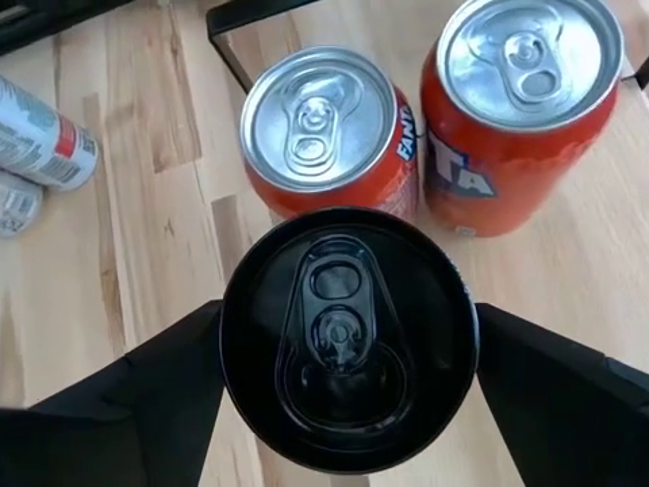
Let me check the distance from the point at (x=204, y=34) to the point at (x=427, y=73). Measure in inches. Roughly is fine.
12 inches.
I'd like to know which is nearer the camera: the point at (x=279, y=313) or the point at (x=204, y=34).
The point at (x=279, y=313).
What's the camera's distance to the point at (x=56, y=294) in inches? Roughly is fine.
14 inches.
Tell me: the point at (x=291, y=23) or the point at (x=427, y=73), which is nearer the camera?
The point at (x=427, y=73).
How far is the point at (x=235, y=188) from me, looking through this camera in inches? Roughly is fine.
13 inches.
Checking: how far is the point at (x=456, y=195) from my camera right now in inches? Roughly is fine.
7 inches.
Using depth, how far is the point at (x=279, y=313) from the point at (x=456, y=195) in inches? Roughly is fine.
5 inches.
